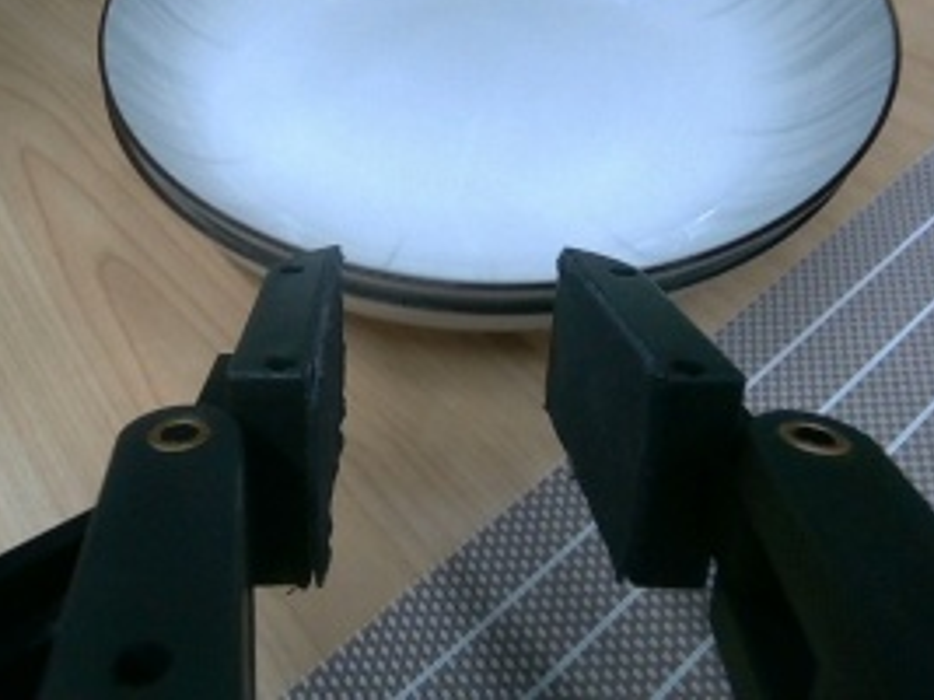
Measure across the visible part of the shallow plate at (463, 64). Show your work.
Real span ≈ 15.9 cm
Edge pixels: (110, 91), (890, 91)
Apparent span = 890 − 110 = 780 px
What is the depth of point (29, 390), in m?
0.163
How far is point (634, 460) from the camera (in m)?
0.075
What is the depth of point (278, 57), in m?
0.210
